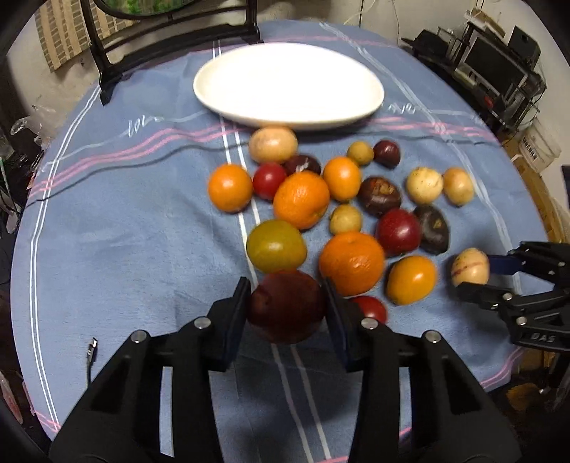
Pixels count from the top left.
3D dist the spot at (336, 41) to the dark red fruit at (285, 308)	54.7 cm
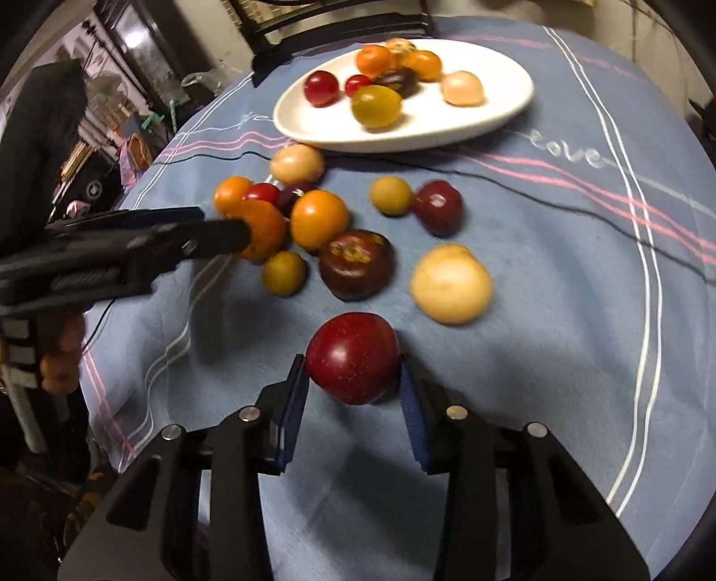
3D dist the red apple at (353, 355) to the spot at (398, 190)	10.6 cm
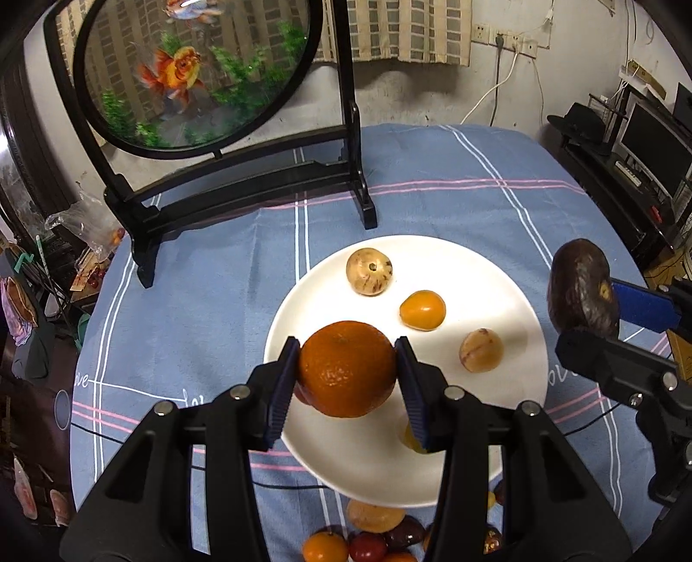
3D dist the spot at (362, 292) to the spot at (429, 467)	17.5 cm
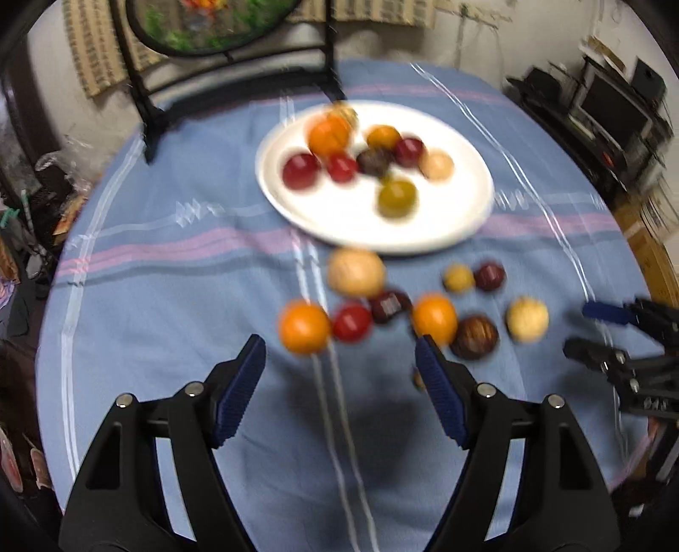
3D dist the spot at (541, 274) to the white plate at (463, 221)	11.0 cm
